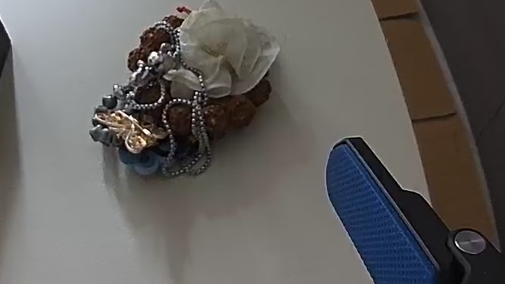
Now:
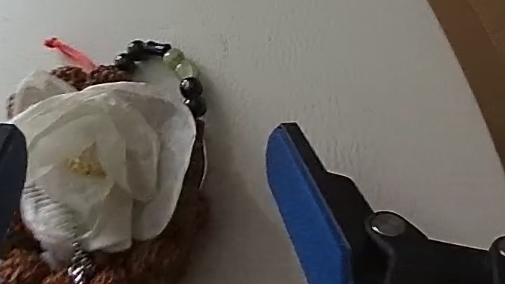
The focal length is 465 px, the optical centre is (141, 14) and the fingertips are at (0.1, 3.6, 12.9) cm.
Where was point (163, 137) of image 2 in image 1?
[263, 51]
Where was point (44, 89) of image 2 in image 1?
[201, 14]
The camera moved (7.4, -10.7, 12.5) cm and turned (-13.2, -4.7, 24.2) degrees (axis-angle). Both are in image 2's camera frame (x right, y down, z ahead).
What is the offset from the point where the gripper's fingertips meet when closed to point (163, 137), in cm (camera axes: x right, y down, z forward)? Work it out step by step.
Match in image 1: (263, 51)
Lens distortion: small
Corrected for the turn = (263, 51) rotated by (13.2, 4.7, -24.2) degrees = (289, -119)
Parallax in y = -119 - 137 = -256 px
Pixels from centre = -119 - 14 = -133 px
Depth = (focal length × move down - pixels from centre × move ahead) / parallax = (465 × (-10.7) - (-133) × 12.5) / (-256) = (-4975.5 - (-1662.5)) / (-256) = -3313 / (-256) = 12.9 cm
Right of the camera = (x - centre x) × depth / focal length = (163 - 141) × 12.9 / 465 = 0.6 cm
Down from the camera = (y - centre y) × depth / focal length = (137 - 14) × 12.9 / 465 = 3.4 cm
From the fingertips = (right, down, depth) - fingertips = (0.6, 3.4, 12.9) - (0.1, 3.6, 12.9) = (0.5, -0.2, 0.0) cm
If I closed now, would that point be between the fingertips? yes
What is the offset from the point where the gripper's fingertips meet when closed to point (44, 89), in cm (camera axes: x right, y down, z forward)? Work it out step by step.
Match in image 1: (201, 14)
Lens distortion: small
Corrected for the turn = (201, 14) rotated by (13.2, 4.7, -24.2) degrees = (213, -127)
Parallax in y = -127 - 89 = -216 px
Pixels from centre = -127 - 14 = -141 px
Depth = (focal length × move down - pixels from centre × move ahead) / parallax = (465 × (-10.7) - (-141) × 12.5) / (-216) = (-4975.5 - (-1762.5)) / (-216) = -3213 / (-216) = 14.9 cm
Right of the camera = (x - centre x) × depth / focal length = (44 - 141) × 14.9 / 465 = -3.1 cm
Down from the camera = (y - centre y) × depth / focal length = (89 - 14) × 14.9 / 465 = 2.4 cm
From the fingertips = (right, down, depth) - fingertips = (-3.1, 2.4, 14.9) - (0.1, 3.6, 12.9) = (-3.2, -1.2, 2.0) cm
If I closed now, would that point be between the fingertips? no
